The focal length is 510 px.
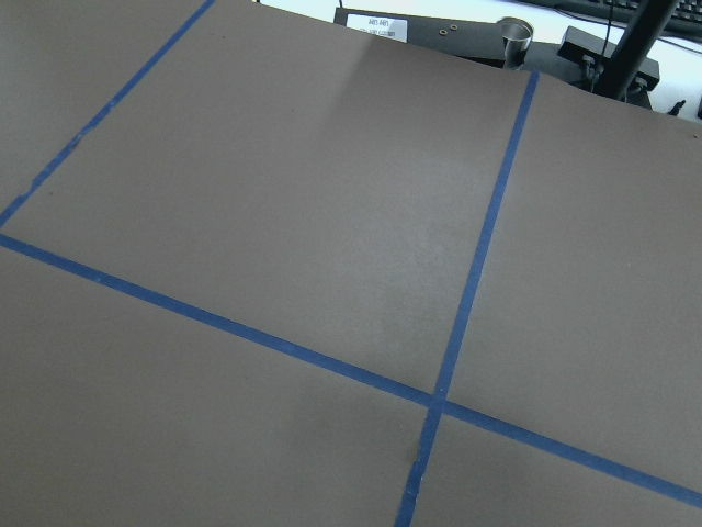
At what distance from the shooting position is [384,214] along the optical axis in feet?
1.527

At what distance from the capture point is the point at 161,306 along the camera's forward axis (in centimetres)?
40.6

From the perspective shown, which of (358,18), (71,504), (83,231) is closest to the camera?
(71,504)

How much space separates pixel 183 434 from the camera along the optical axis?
1.169 ft

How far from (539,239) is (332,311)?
200 mm

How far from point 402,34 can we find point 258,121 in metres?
0.261

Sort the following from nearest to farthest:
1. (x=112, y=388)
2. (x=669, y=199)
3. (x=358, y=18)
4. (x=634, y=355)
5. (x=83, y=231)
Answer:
(x=112, y=388) < (x=634, y=355) < (x=83, y=231) < (x=669, y=199) < (x=358, y=18)

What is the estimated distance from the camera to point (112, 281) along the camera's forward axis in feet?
1.363

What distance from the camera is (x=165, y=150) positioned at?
19.38 inches

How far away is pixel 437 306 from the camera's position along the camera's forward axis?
41.9 centimetres

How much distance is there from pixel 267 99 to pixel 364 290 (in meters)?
0.248

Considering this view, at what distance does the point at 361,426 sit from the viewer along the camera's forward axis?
0.365 m

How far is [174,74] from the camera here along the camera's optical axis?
1.808 ft

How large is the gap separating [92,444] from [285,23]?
495 mm

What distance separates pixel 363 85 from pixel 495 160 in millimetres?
168

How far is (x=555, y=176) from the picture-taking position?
50.1 centimetres

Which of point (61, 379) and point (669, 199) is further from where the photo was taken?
point (669, 199)

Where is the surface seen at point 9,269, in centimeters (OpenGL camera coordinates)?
(-28.2, -0.6, -41.6)

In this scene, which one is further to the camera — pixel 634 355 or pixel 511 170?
pixel 511 170

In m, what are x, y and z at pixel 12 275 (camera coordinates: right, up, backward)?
(-0.278, -0.011, -0.414)

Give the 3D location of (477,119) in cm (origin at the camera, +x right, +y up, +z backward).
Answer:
(13.3, 15.1, -53.8)

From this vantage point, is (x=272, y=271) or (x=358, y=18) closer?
(x=272, y=271)

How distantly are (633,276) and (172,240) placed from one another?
40.3 centimetres
